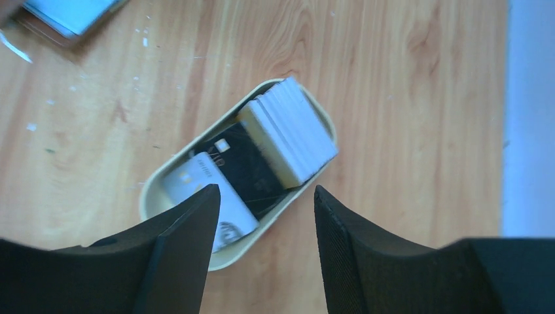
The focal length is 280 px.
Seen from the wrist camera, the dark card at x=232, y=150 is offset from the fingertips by three centimetres to the left.
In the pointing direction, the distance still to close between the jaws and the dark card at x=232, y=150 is nine centimetres.
